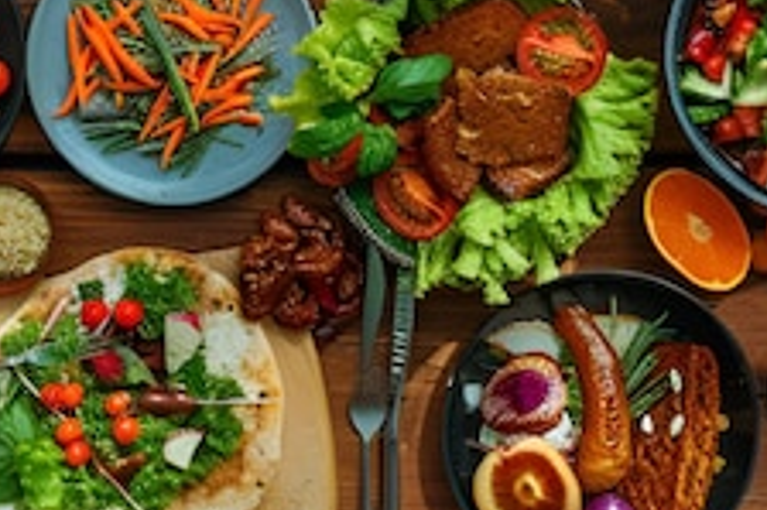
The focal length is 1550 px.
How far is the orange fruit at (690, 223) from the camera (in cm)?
218.2
